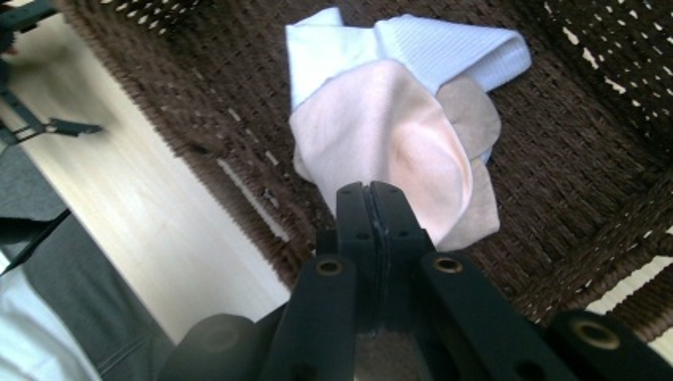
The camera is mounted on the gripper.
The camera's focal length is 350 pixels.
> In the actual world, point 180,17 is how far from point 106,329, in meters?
0.387 meters
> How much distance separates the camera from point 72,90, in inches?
13.7 inches
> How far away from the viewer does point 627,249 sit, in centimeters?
21.4 centimeters
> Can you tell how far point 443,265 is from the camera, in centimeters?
7.4 centimeters
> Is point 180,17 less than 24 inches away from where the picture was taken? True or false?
true
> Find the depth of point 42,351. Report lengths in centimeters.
40.4 centimeters
